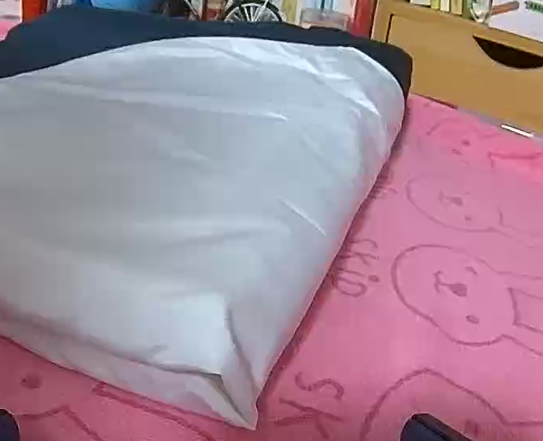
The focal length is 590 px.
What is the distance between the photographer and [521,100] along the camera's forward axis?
49.6 cm

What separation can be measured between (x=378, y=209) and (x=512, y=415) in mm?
145

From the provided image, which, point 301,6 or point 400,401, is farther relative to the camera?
point 301,6

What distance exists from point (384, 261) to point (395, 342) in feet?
0.189

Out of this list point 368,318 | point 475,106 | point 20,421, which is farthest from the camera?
point 475,106

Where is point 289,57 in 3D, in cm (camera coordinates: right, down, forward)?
(1.1, -9.1, 32.5)

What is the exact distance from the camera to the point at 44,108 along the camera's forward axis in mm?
232

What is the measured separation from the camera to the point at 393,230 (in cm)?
28.9

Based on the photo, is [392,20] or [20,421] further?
[392,20]

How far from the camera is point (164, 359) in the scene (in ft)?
0.479

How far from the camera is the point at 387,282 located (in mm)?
244

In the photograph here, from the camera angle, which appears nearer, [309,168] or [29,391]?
[29,391]

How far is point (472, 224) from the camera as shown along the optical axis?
1.019 feet

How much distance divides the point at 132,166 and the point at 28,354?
7.4 centimetres

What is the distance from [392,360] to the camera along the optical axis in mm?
200

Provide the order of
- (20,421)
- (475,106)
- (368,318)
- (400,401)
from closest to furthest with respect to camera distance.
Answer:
(20,421), (400,401), (368,318), (475,106)

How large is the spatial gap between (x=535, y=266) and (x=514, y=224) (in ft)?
0.155

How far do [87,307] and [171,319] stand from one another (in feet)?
0.081

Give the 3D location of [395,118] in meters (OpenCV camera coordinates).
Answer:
(0.073, -0.061, 0.345)

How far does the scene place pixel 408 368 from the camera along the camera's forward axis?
196 mm

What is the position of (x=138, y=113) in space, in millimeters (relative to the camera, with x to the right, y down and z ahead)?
(-53, -44, 236)

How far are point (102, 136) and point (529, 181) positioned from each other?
0.975 feet

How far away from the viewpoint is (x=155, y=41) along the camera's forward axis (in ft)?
1.023
